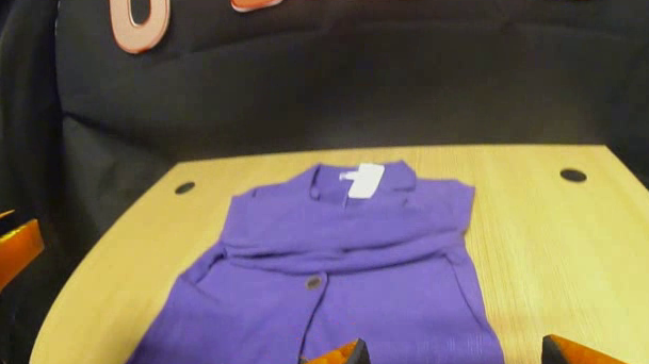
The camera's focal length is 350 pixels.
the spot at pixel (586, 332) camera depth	240 mm
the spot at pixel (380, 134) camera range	720 mm
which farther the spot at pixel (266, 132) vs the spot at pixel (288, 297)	The spot at pixel (266, 132)
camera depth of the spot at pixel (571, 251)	353 mm
